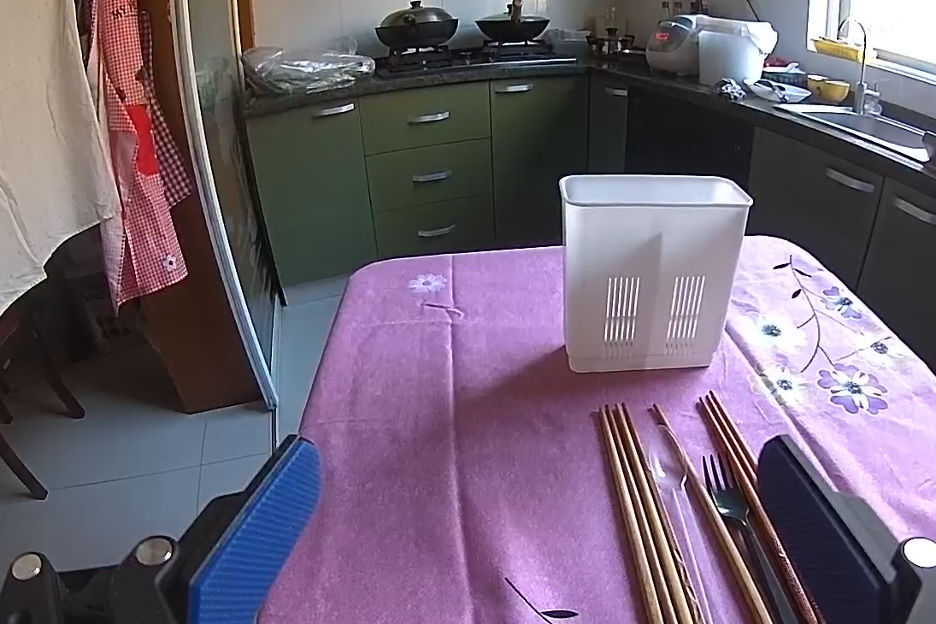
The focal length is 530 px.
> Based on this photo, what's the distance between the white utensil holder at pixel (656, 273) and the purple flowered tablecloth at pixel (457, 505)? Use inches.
9
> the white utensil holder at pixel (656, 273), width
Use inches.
5
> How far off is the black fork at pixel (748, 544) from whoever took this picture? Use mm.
296
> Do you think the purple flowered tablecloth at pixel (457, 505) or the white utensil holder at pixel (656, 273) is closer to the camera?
purple flowered tablecloth
